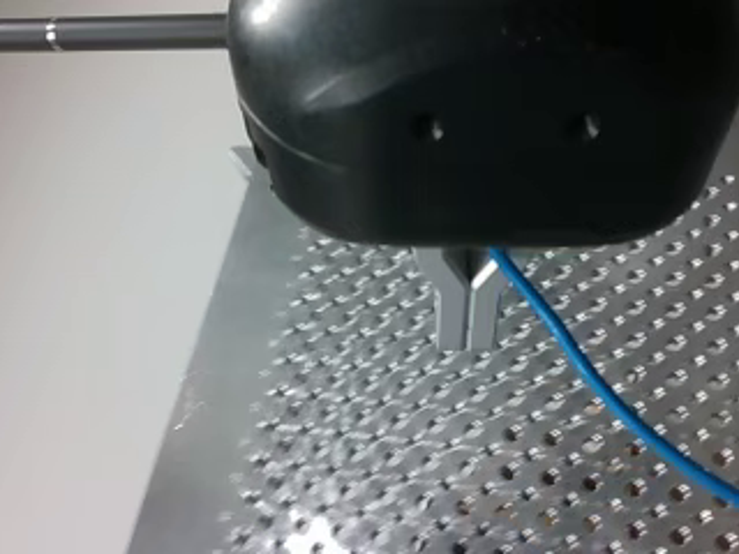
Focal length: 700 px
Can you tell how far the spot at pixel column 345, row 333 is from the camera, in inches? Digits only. 15.9
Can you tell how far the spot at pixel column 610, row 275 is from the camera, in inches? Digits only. 15.2
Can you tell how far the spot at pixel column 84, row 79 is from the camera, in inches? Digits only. 24.9
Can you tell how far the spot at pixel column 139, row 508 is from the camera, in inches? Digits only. 14.9
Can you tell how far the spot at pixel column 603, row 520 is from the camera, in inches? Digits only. 12.7
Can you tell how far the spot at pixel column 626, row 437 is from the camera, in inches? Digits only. 13.3
